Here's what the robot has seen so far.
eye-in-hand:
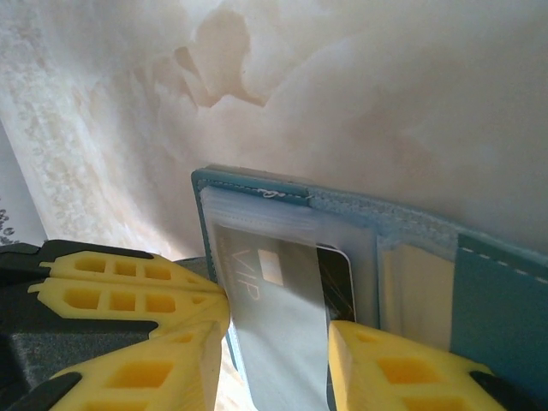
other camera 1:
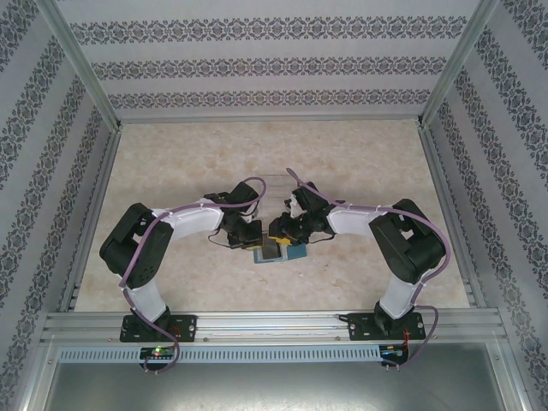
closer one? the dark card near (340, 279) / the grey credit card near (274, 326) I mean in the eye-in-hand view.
dark card
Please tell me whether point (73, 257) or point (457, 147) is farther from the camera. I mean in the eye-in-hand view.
point (73, 257)
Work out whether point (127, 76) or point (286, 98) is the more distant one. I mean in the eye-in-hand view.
point (127, 76)
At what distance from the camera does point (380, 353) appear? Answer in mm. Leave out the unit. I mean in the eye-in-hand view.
71
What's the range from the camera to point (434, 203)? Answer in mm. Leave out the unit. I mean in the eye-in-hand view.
72
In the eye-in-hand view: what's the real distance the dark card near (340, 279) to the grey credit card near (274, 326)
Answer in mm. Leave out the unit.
37
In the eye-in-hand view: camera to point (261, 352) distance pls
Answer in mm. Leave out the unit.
126
